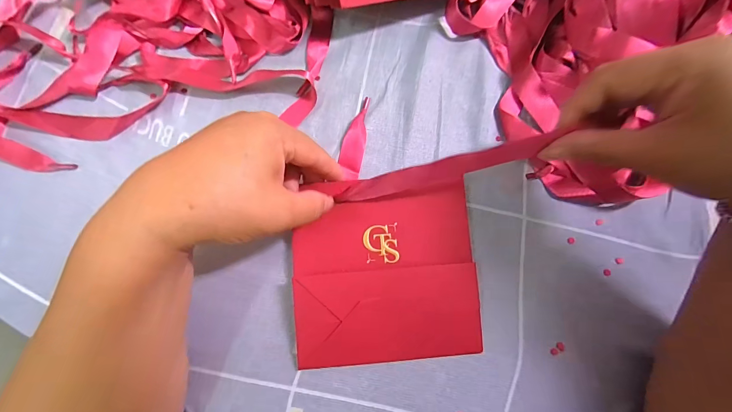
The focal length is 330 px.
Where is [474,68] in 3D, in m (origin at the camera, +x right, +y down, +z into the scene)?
(0.101, -0.128, 0.303)

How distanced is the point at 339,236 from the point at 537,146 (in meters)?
0.151

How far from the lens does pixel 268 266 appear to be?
10.35 inches

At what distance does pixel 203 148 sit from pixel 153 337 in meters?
0.113

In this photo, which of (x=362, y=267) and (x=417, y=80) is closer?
(x=362, y=267)

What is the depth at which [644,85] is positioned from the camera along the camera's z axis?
0.166m

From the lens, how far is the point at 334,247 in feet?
0.833

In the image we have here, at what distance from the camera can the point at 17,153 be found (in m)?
0.272

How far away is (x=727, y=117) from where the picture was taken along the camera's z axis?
0.490ft

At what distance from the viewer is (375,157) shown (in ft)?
0.927

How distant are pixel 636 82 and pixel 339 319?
22.8 centimetres

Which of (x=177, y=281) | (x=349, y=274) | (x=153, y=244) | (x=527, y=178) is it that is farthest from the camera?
(x=527, y=178)

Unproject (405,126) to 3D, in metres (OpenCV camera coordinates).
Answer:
(0.035, -0.070, 0.289)

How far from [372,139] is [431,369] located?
19.2 centimetres

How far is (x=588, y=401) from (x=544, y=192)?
16.1 centimetres

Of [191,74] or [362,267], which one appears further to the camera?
[191,74]

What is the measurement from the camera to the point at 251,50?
0.300 meters

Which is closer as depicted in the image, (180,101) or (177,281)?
(177,281)

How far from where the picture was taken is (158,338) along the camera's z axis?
192mm

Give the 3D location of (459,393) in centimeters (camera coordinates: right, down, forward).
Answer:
(7.0, 14.0, 24.4)

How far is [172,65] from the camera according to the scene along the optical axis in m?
0.295

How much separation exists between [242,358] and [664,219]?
0.362 meters

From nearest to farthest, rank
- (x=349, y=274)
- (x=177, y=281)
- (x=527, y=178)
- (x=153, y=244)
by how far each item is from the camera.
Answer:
(x=153, y=244)
(x=177, y=281)
(x=349, y=274)
(x=527, y=178)
